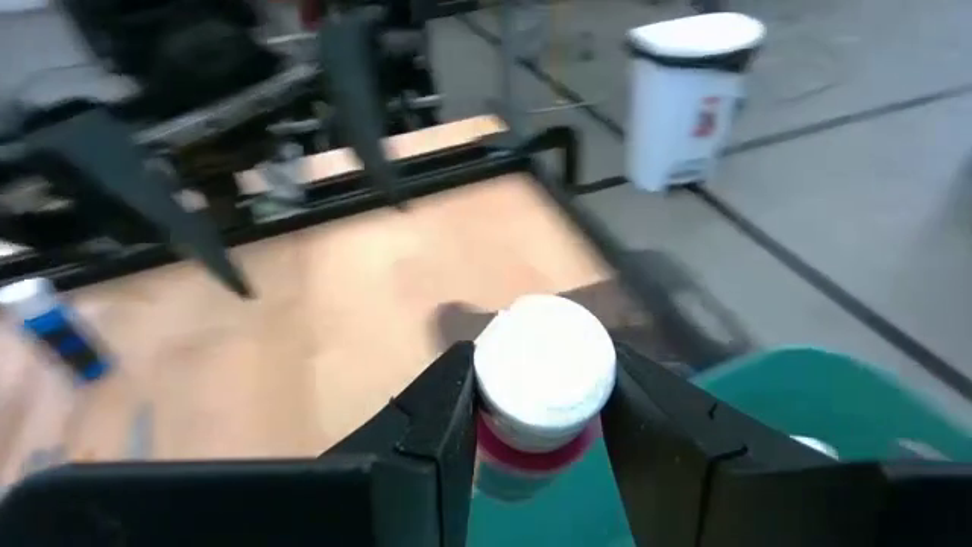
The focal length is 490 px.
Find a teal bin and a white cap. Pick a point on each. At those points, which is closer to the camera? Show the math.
Teal bin: pixel (817, 395), depth ≈ 27.0 cm
White cap: pixel (544, 347), depth ≈ 8.8 cm
Depths: 8.8 < 27.0
Closer: white cap
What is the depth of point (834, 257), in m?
1.707
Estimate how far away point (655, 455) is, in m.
0.073
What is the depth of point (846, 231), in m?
1.806
